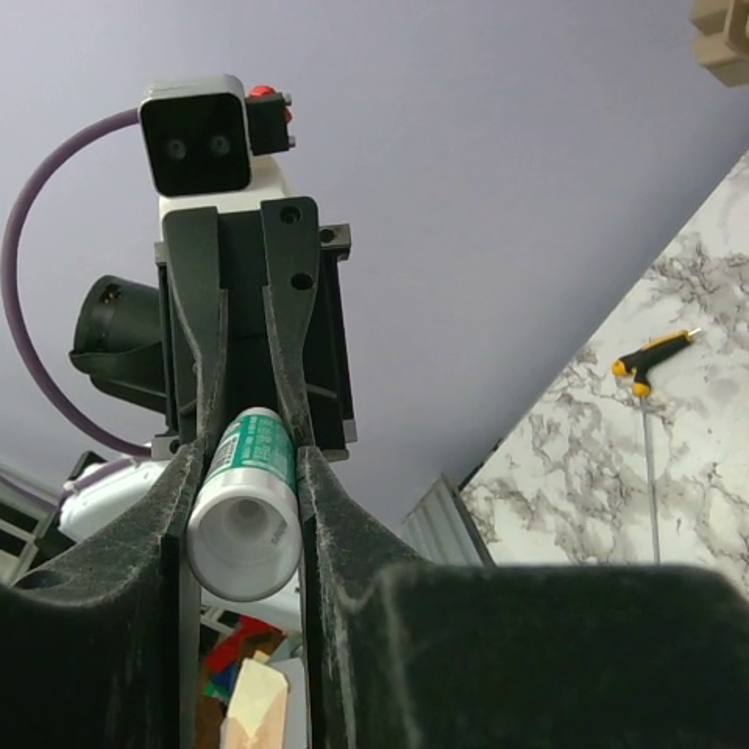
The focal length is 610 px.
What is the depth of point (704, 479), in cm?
48.7
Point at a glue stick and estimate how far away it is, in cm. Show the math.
Location: (245, 515)
Edge pixels: (194, 504), (297, 504)
Size in pixels = 297 - 194 = 103 px
True size ≈ 2.0 cm
Depth = focal length × true size / size in pixels = 610 × 2.0 / 103 = 11.8 cm
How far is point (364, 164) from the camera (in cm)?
68.3
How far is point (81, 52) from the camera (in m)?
0.634
